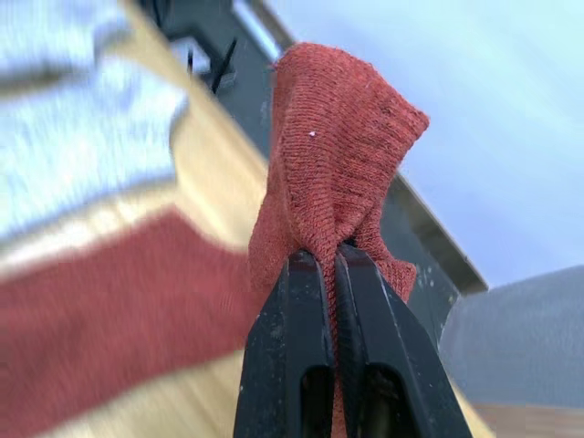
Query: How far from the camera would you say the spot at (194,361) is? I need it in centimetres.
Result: 20
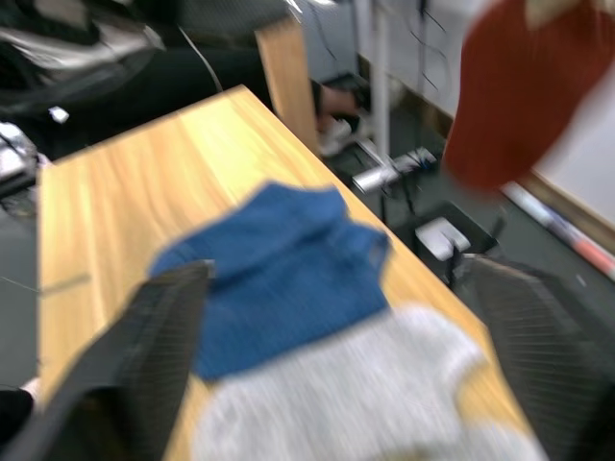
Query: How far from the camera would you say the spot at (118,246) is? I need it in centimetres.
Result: 37
